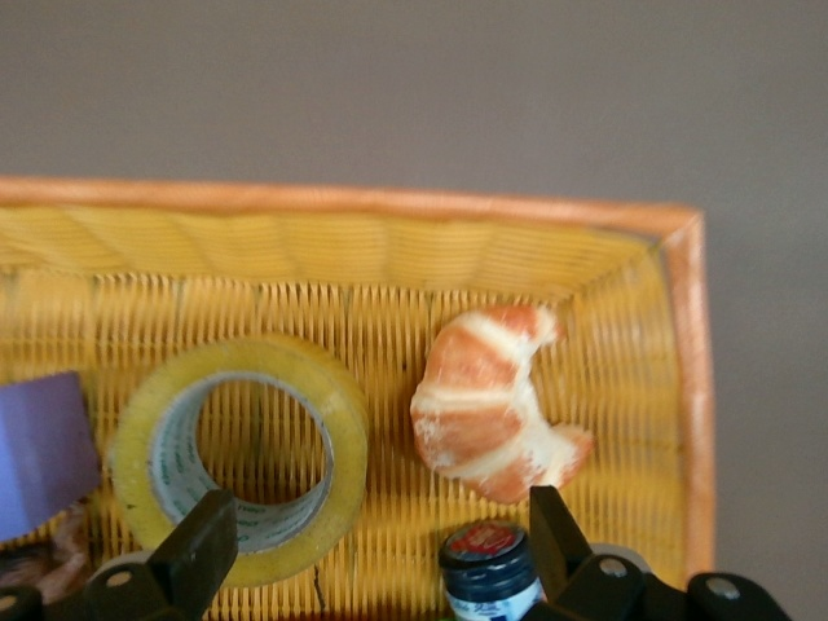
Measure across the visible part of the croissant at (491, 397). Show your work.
Real size ~ 9.2 cm
Edges: (467, 312), (520, 500)
Apparent size = sqrt((520 - 467)**2 + (500 - 312)**2) = 195 px
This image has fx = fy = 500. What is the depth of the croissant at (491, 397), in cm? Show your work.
Depth = focal length * real size / apparent size = 500 * 9.2 / 195 = 23.6 cm
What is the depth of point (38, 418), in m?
0.223
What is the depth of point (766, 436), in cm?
28.2
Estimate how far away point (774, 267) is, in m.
0.281
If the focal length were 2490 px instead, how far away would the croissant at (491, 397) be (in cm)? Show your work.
Depth = focal length * real size / apparent size = 2490 * 9.2 / 195 = 117.5 cm
